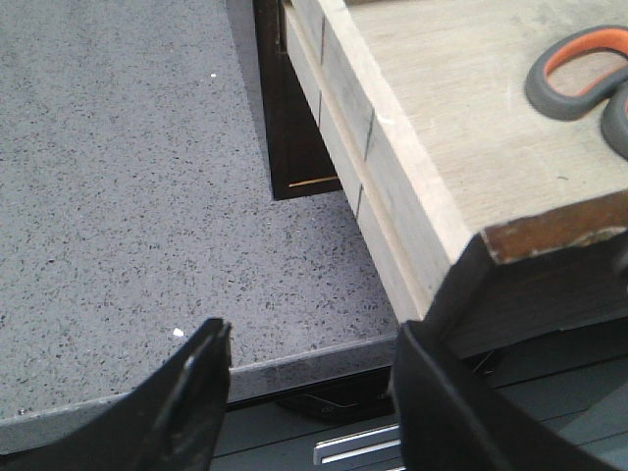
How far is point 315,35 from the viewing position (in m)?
0.198

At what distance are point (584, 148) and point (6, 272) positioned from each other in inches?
13.16

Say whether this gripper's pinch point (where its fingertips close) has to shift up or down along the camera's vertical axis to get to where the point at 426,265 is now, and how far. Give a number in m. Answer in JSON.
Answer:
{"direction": "up", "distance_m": 0.019}

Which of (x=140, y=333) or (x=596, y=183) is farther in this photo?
(x=140, y=333)

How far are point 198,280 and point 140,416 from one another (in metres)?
0.240

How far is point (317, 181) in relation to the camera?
341 mm

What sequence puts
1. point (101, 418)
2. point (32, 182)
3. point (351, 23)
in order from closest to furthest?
1. point (101, 418)
2. point (351, 23)
3. point (32, 182)

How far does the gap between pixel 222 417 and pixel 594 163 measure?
0.623 feet

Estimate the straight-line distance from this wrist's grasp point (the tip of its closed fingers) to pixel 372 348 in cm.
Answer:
17.9

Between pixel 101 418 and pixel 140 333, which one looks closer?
pixel 101 418

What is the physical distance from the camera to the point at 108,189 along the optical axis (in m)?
0.352

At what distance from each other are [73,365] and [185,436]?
0.229 m

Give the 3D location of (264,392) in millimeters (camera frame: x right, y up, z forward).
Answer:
(-30, -104, 287)

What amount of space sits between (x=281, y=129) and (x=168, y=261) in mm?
113

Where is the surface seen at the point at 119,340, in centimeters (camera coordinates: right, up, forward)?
(-11.3, -7.1, 28.1)

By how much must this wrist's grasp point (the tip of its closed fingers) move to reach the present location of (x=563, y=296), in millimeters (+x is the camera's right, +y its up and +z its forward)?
(69, 11, 19)

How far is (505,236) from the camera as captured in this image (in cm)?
10.3

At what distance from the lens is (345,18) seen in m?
0.176

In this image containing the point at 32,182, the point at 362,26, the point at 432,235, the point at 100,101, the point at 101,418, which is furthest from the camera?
the point at 100,101

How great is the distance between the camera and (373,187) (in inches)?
6.91

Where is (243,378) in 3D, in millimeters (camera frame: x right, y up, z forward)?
(-40, -91, 273)

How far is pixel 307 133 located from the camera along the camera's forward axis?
305 mm

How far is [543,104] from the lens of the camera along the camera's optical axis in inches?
8.96

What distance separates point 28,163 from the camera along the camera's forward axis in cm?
36.8

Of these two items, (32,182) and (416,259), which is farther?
(32,182)

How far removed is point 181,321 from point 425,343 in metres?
0.217

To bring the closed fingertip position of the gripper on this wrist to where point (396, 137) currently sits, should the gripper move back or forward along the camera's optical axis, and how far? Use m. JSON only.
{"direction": "forward", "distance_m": 0.027}
